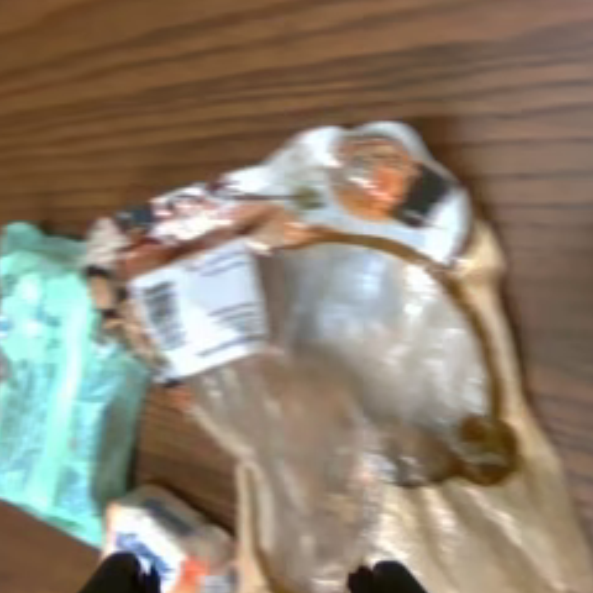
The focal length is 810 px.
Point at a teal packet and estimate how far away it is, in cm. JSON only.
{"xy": [50, 465], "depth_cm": 33.0}
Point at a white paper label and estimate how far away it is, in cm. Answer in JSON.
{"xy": [198, 297], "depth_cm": 27.5}
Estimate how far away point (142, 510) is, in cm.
32.0
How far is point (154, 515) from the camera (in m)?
0.320
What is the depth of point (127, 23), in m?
0.307
